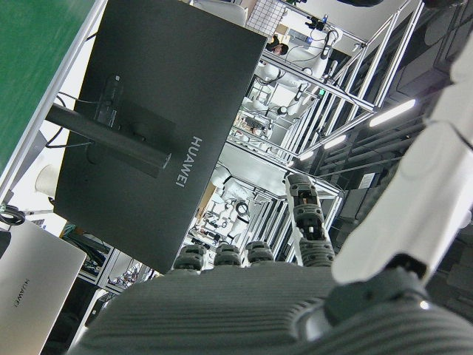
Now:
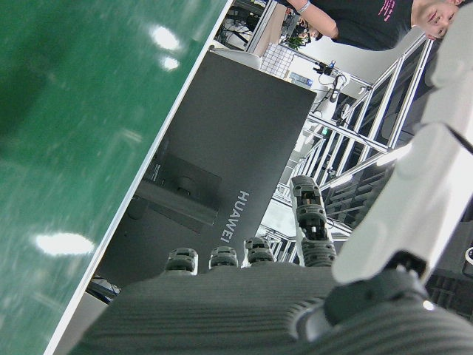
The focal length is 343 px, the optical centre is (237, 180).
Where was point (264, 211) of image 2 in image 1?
[217, 156]
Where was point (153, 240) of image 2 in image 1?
[112, 185]
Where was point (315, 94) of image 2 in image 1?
[265, 38]
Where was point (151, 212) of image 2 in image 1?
[109, 158]
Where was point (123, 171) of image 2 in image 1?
[19, 94]
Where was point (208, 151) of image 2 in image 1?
[162, 97]
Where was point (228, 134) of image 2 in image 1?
[181, 79]
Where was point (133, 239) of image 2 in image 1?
[93, 184]
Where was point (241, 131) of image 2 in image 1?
[193, 76]
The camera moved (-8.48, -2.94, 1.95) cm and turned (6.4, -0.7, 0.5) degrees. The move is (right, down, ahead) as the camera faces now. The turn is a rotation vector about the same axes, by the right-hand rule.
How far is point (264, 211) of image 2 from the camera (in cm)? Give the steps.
Match in image 1: (217, 156)
Lens distortion: small
With the camera's turn undone = (217, 156) rotated by (-6.4, 0.7, -0.5) degrees = (221, 195)
Disparity in x = 221 - 264 = -43 px
Pixels from centre = 221 - 237 = -16 px
Depth = (focal length × move right - pixels from centre × move ahead) / disparity = (343 × (-8.48) - (-16) × 1.95) / (-43) = (-2908.64 - (-31.2)) / (-43) = -2877.44 / (-43) = 66.9 cm
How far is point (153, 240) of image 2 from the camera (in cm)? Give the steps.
Match in image 1: (112, 185)
Lens distortion: small
With the camera's turn undone = (112, 185) rotated by (-6.4, 0.7, -0.5) degrees = (116, 225)
Disparity in x = 116 - 153 = -37 px
Pixels from centre = 116 - 237 = -121 px
Depth = (focal length × move right - pixels from centre × move ahead) / disparity = (343 × (-8.48) - (-121) × 1.95) / (-37) = (-2908.64 - (-235.95)) / (-37) = -2672.69 / (-37) = 72.2 cm
